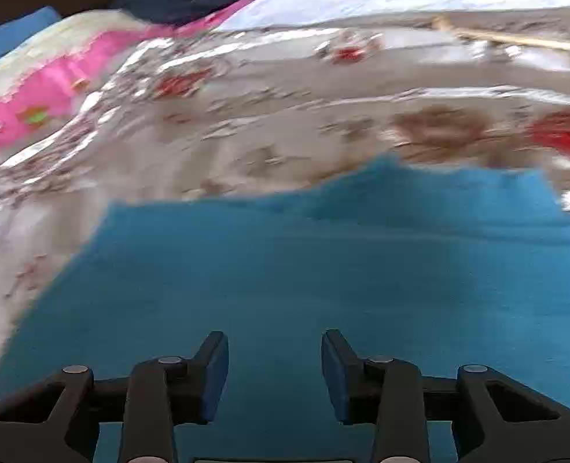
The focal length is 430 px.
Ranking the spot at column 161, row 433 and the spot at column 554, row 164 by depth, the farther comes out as the spot at column 554, row 164.
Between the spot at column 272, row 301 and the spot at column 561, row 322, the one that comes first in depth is the spot at column 561, row 322.
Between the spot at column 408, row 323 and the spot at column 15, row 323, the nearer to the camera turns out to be the spot at column 408, row 323.
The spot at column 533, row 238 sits 204 millimeters from the camera.
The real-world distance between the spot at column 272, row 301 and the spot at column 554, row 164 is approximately 222 millimeters.
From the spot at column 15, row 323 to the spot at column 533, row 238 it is 345 millimeters.
